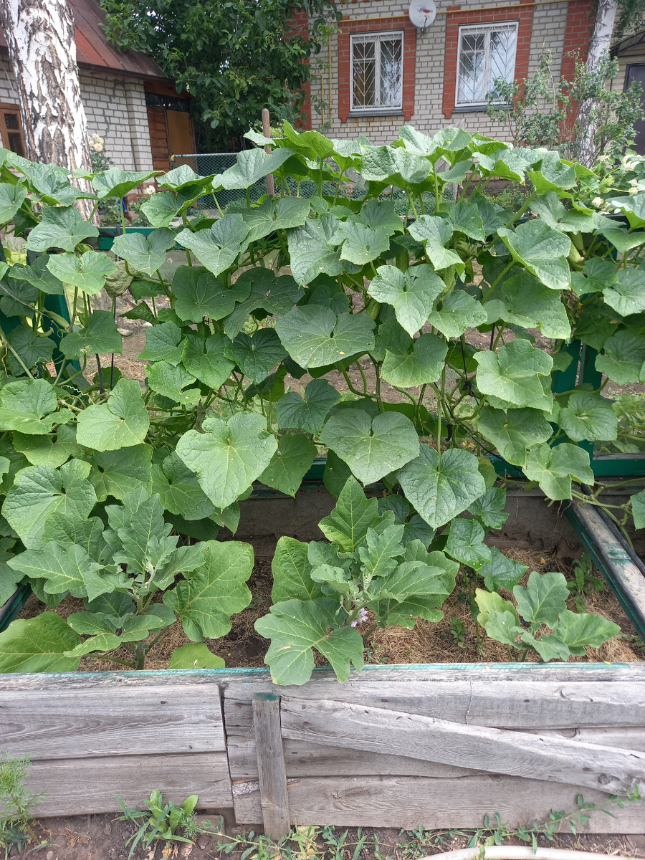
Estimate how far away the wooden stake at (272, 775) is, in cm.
131.8
